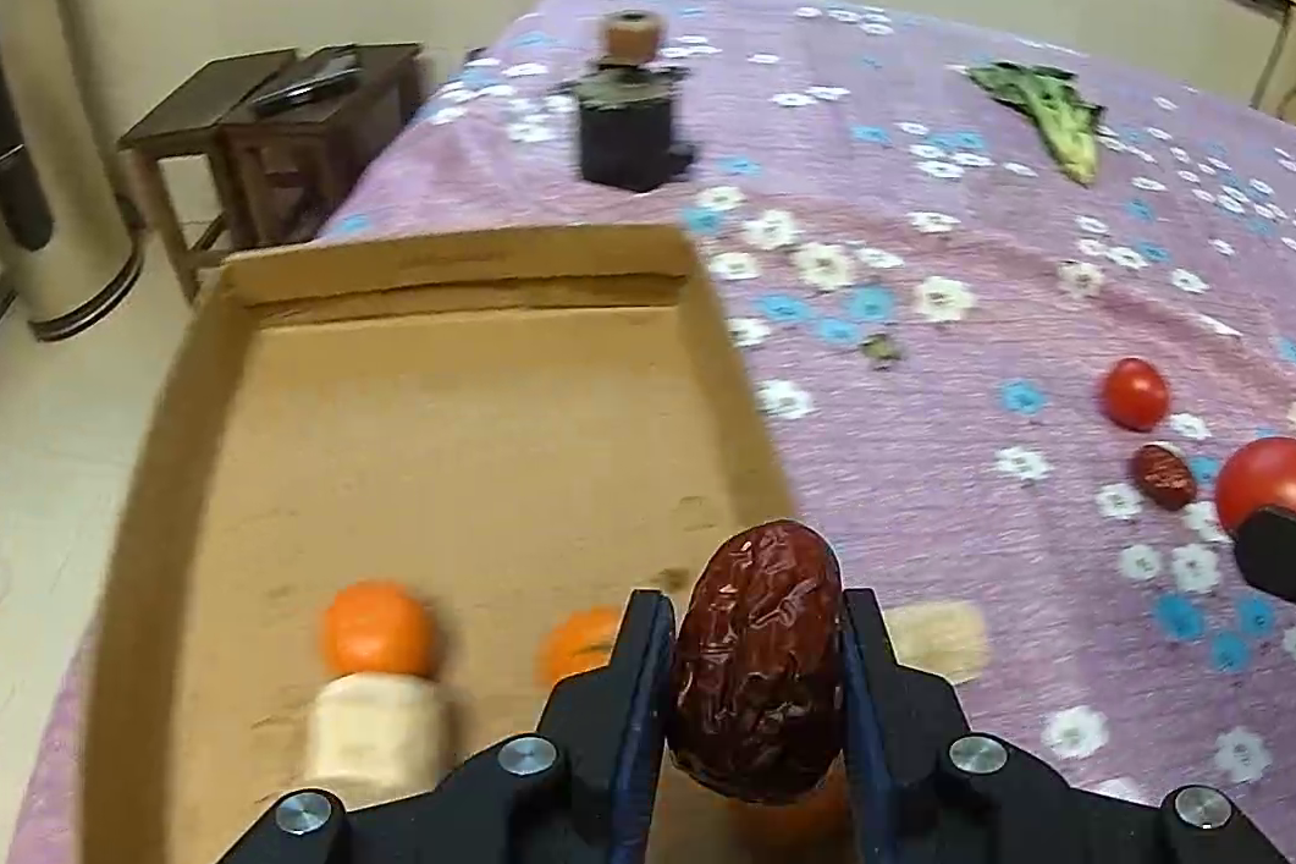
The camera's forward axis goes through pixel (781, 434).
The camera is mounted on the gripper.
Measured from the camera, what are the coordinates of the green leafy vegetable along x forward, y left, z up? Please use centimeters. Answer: 48.6, -21.8, 20.7
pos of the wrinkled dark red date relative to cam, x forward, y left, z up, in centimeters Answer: 10.1, -0.1, -3.6
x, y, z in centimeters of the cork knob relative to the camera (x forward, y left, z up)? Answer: 34.8, 6.1, 19.4
